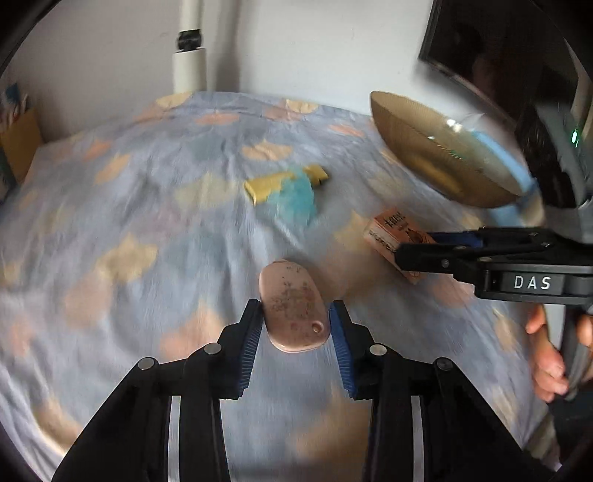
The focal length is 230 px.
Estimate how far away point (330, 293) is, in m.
0.143
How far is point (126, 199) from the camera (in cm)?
16.3
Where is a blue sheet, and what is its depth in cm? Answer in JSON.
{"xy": [148, 223], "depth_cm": 15.5}
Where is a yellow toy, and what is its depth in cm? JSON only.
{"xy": [264, 188], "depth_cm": 18.0}
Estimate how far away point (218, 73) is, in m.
0.277
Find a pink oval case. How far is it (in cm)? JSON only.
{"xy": [294, 306], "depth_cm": 11.4}
